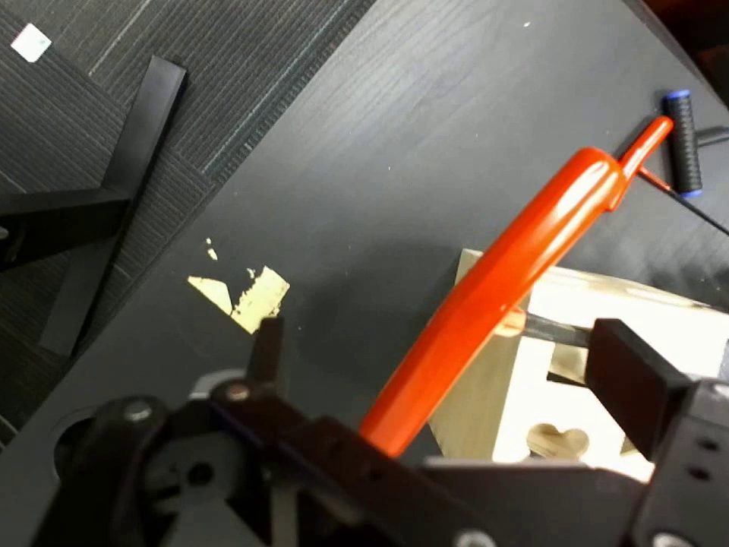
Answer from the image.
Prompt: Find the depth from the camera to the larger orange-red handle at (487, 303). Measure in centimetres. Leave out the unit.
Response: 18.5

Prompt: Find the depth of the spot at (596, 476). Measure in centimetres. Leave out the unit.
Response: 9.6

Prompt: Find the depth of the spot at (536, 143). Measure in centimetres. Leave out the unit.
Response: 42.5

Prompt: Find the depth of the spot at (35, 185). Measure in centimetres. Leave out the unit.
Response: 109.2

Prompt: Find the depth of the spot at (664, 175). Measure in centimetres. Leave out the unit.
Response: 44.1

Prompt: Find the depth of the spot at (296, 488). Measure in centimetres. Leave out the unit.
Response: 9.2

